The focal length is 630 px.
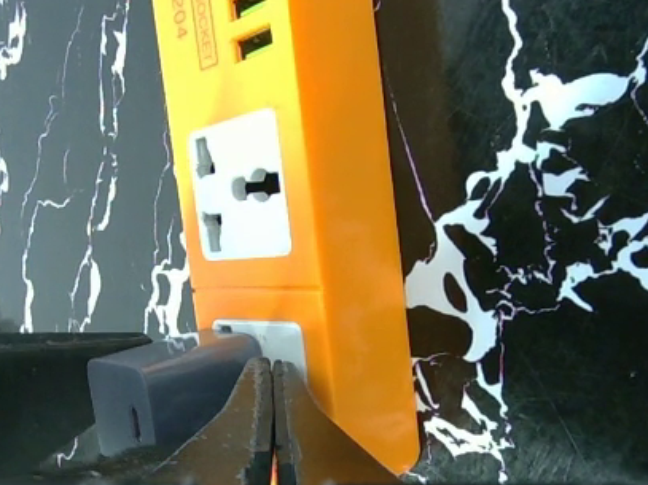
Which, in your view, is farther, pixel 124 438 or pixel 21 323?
pixel 21 323

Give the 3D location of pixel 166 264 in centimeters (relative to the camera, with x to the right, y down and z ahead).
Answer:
(-5.9, 0.8, 23.0)

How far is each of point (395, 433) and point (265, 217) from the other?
6.2 cm

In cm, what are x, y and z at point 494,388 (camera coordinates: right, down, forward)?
(4.0, 3.5, 14.7)

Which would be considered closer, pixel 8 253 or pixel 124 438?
pixel 124 438

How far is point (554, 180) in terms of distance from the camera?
5.27 inches

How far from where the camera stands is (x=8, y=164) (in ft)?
1.028

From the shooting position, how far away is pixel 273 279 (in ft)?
0.482

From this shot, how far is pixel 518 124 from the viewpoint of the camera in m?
0.138

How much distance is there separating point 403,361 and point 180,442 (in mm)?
58

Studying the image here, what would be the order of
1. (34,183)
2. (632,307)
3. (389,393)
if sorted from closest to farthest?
1. (632,307)
2. (389,393)
3. (34,183)

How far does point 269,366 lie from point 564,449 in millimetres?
68

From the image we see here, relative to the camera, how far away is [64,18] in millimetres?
258

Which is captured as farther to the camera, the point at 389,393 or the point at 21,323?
the point at 21,323

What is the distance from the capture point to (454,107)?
14.7 cm

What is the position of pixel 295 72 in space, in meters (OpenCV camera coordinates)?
(-0.006, -0.036, 0.135)

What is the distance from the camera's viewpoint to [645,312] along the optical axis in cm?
12.5

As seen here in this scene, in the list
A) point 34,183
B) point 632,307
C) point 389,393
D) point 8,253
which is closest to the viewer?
point 632,307

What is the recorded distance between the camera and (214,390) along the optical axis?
14.1cm

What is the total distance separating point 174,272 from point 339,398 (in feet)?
0.355

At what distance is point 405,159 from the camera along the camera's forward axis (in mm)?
157

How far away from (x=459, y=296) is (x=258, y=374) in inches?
2.12

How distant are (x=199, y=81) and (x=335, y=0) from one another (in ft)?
0.124
